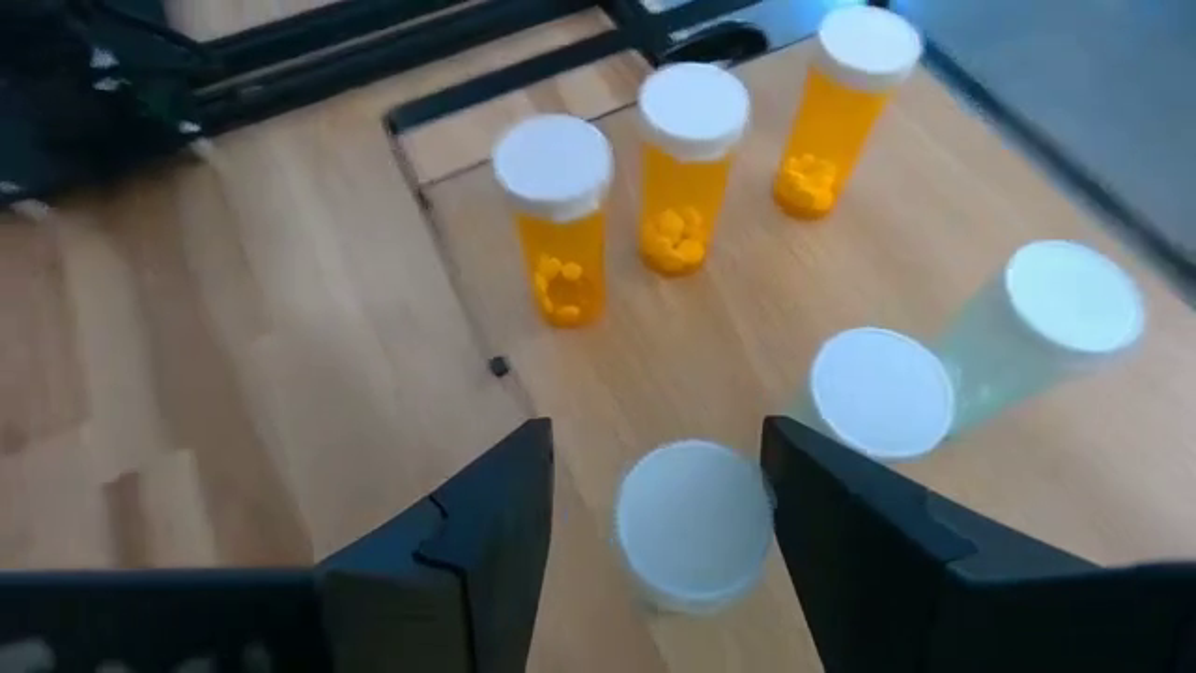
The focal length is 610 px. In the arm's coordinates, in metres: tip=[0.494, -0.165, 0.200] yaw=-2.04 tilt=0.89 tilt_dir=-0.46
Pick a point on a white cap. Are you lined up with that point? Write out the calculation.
White cap: at (554, 165)
Going straight down, the gripper lands at: (668, 440)
Offset right in the picture ≈ -0.023 m
Offset up in the picture ≈ 0.063 m
Picture right, in the arm's axes = (cos(yaw), sin(yaw)) = (cos(-2.04), sin(-2.04)) = (-0.452, -0.892)
Picture up, in the arm's axes = (-sin(yaw), cos(yaw)) = (0.892, -0.452)
Move = offset right × picture right + offset up × picture up = -0.023 × (-0.452, -0.892) + 0.063 × (0.892, -0.452) = (0.067, -0.008) m
New position = tip + move = (0.494, -0.165) + (0.067, -0.008) = (0.561, -0.173) m
Distance to move = √(0.067² + (-0.008)²) = 0.067 m
Lined up (within 0.02 m)? 0.067 ≥ 0.02, so no
